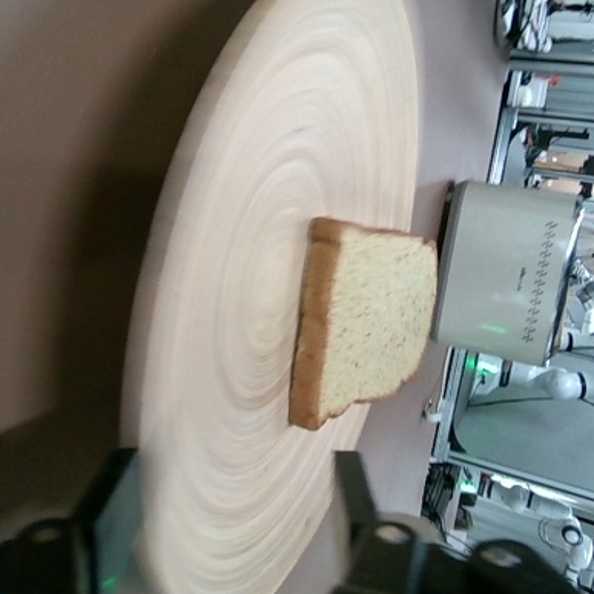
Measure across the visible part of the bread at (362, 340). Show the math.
True span ≈ 10.3 cm
Endpoints: (355, 403), (375, 229)
Apparent span = √((375 − 355)² + (403 − 229)²) = 175 px
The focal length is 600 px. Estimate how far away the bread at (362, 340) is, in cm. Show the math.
Depth = focal length × true span ÷ apparent span = 600 × 10.3 ÷ 175 = 35.3 cm
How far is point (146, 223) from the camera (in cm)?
20.5
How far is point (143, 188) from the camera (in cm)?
19.9
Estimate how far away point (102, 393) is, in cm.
19.9
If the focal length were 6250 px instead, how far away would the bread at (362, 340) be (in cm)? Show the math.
Depth = focal length × true span ÷ apparent span = 6250 × 10.3 ÷ 175 = 367.9 cm
